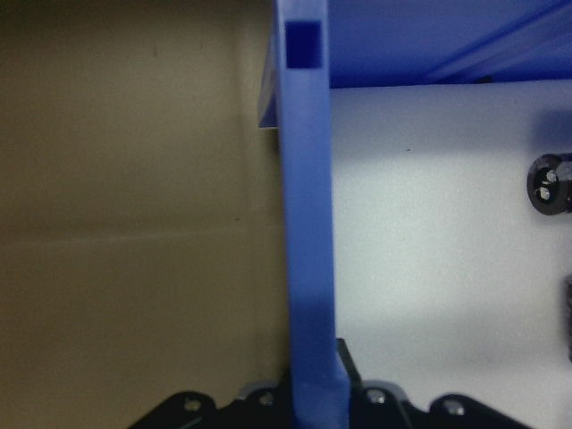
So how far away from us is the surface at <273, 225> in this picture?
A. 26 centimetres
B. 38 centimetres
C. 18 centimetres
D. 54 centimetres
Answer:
A
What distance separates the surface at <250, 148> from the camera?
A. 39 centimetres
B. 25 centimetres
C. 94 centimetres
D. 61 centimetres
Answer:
B
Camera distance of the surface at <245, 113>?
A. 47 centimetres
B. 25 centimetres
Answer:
B
